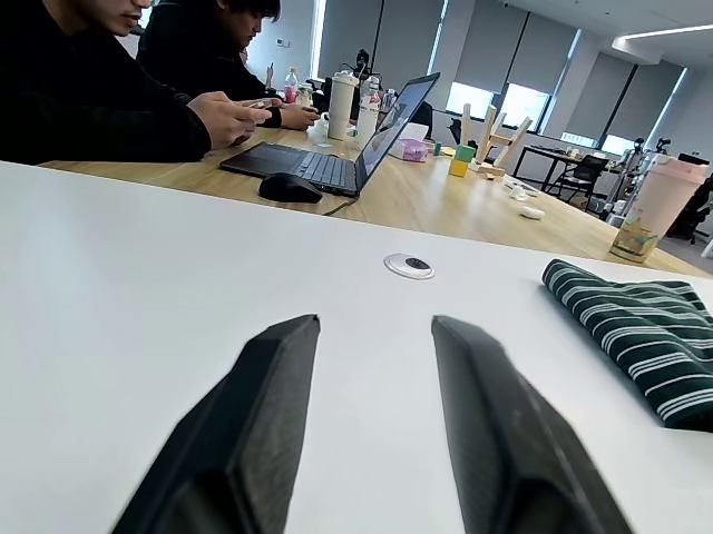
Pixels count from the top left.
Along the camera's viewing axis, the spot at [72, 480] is 13.3 cm out.
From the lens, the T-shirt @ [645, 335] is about 27.1 cm away.
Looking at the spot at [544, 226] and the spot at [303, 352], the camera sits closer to the spot at [303, 352].
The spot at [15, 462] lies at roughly 13.3 cm from the camera.
